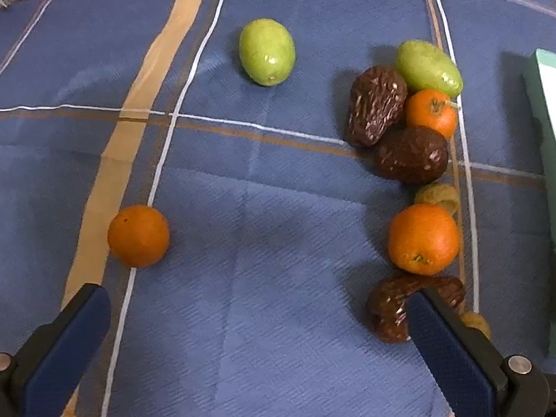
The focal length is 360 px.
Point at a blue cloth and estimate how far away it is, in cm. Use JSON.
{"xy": [257, 403], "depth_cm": 15.8}
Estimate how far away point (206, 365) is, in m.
0.169
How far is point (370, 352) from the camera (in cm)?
16.4
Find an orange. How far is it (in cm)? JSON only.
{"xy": [138, 233], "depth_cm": 17.9}
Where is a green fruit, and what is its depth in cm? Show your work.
Pixel: (267, 47)
Edge pixels: (239, 52), (294, 52)
Apparent size = 294 − 239 = 55 px
Real size ≈ 3.7 cm
Depth = focal length × real size ÷ apparent size = 360 × 3.7 ÷ 55 = 24.2 cm
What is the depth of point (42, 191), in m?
0.226
